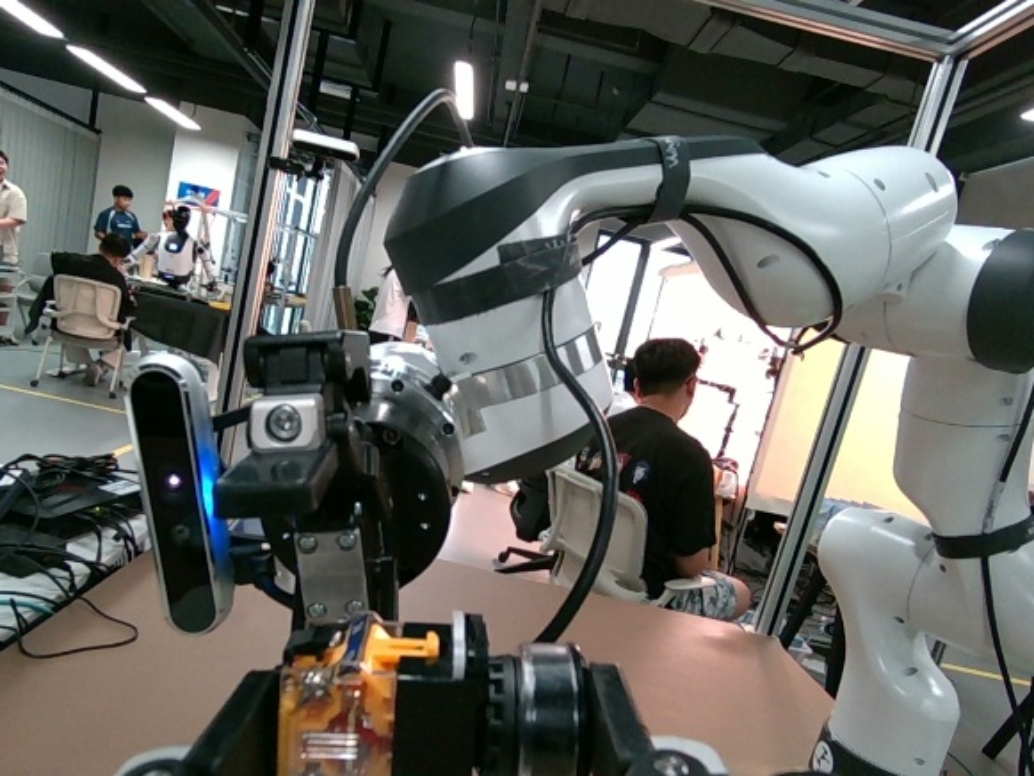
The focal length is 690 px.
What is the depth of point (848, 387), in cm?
146.1
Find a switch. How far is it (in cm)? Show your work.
Pixel: (372, 716)
Endpoints: (280, 700), (391, 738)
Span in the image = sqrt((391 - 280)^2 + (738 - 700)^2) = 117 px
Real span ≈ 2.4 cm
Distance from the camera = focal length * real span / span in the image = 690 * 2.4 / 117 = 14.2 cm
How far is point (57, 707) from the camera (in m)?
0.74
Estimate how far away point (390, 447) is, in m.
0.32
